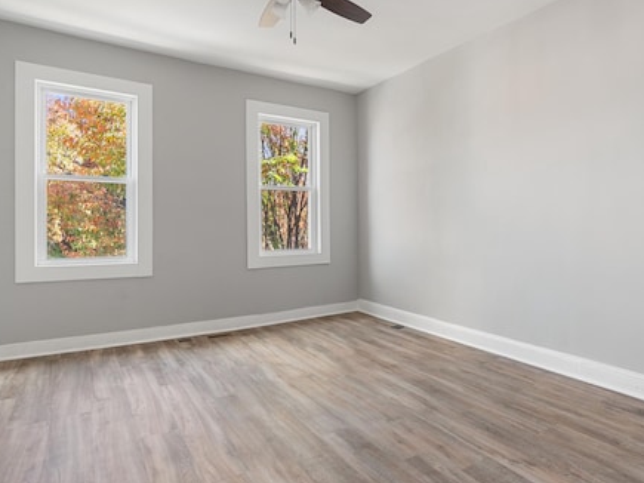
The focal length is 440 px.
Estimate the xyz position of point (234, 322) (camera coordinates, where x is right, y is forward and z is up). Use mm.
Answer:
(-920, 4936, -864)

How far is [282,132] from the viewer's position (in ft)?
17.4

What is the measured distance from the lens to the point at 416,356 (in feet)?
12.3

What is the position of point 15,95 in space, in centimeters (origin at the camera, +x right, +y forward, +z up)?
(-257, 393, 125)

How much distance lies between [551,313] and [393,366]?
4.29ft

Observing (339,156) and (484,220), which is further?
(339,156)

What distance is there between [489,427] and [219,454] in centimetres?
144

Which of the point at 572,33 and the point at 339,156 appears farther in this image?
the point at 339,156

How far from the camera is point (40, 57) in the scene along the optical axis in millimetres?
4005

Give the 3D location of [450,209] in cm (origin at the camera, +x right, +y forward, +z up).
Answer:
(129, 419, 32)

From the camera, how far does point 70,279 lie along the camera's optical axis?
13.8 feet

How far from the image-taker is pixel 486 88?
12.2ft

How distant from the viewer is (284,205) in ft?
17.5

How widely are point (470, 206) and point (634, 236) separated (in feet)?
4.86

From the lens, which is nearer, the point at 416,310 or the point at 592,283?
the point at 592,283

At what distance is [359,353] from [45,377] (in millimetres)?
2408

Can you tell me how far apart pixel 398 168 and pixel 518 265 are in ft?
6.28

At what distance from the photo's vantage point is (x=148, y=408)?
2.93 m

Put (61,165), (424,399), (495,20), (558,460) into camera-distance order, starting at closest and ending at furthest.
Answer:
(558,460) < (424,399) < (495,20) < (61,165)

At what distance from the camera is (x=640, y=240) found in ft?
8.64

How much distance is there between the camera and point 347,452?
2258mm

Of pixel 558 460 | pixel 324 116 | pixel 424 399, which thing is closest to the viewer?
pixel 558 460

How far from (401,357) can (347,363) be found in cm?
48
